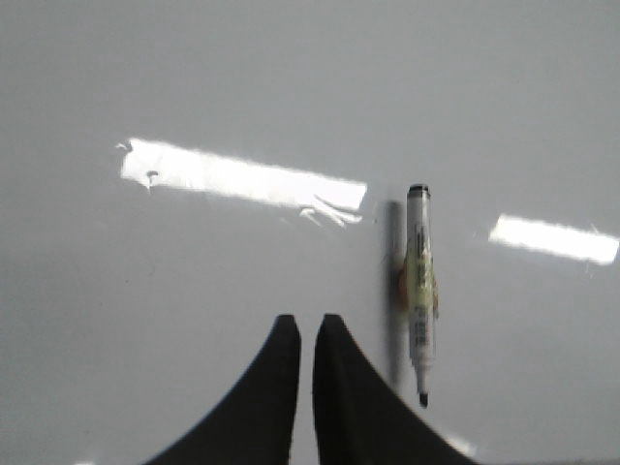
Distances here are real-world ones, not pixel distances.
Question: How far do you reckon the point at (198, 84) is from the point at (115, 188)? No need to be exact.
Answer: 8 cm.

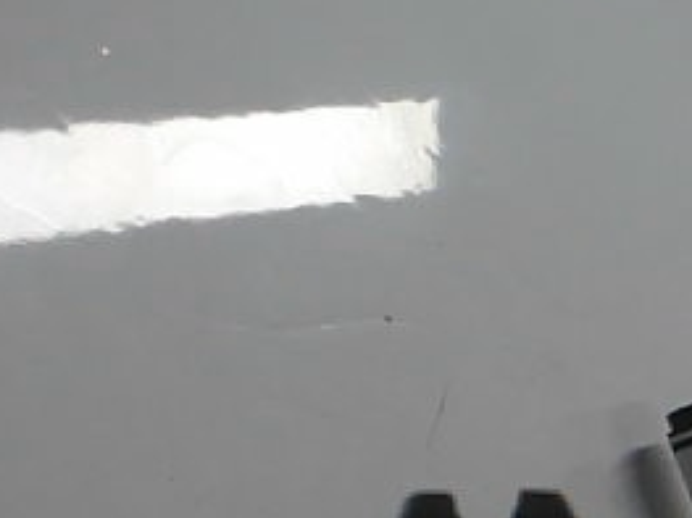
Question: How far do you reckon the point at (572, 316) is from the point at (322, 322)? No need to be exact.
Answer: 7 cm.

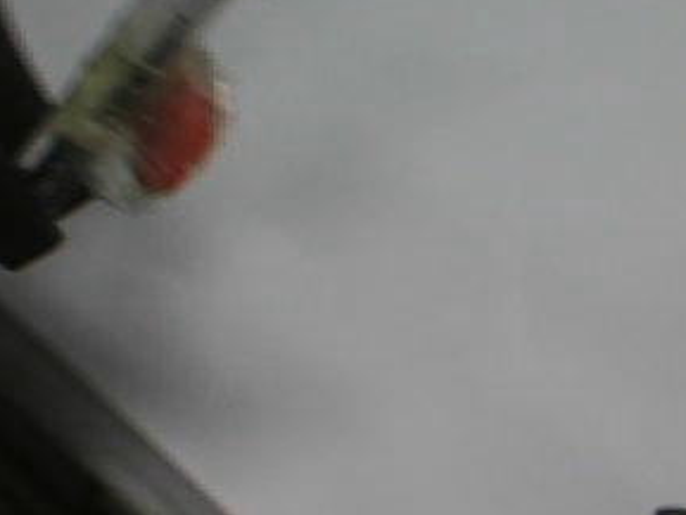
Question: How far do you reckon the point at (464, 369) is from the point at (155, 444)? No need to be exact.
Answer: 10 cm.

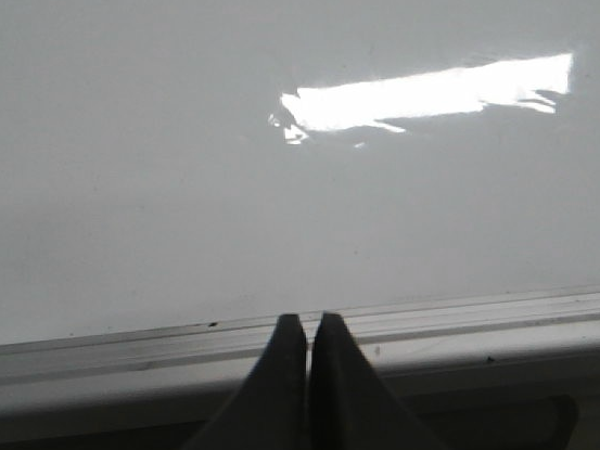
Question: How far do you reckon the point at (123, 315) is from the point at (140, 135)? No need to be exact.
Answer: 6 cm.

